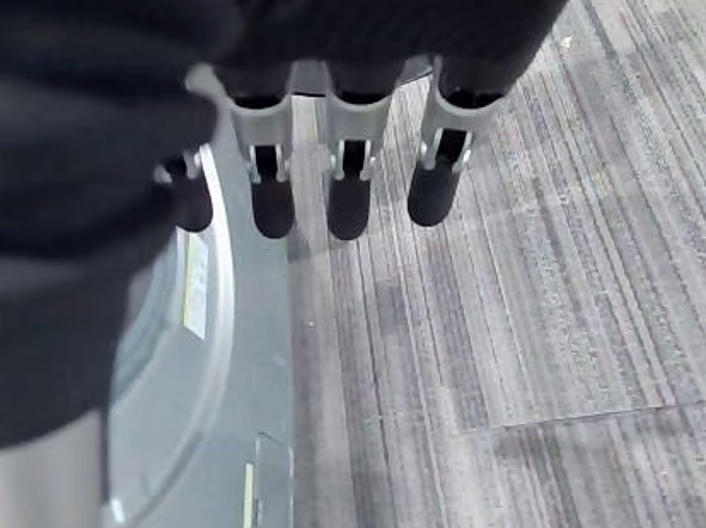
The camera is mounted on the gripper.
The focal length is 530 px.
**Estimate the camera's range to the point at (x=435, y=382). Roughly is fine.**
0.53 m

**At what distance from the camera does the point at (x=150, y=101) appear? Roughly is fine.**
0.06 m

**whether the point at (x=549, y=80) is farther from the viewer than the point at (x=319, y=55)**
yep

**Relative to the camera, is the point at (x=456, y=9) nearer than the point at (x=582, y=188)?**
yep

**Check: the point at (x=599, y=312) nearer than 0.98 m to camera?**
yep

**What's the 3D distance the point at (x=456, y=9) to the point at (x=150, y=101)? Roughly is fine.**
0.04 m

